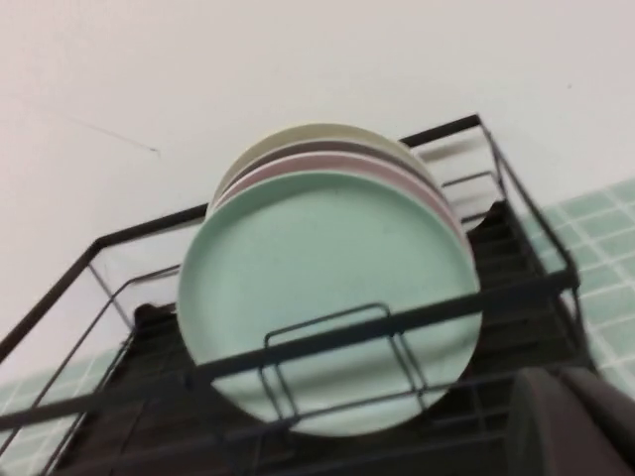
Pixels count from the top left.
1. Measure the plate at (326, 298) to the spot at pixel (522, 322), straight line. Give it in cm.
15.4 centimetres
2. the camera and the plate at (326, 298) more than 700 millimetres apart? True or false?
false
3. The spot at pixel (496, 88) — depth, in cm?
49.7 centimetres
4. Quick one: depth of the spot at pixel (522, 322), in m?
0.426 metres
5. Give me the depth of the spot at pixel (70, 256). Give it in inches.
22.4 inches
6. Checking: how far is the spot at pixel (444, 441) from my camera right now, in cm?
36.0 centimetres
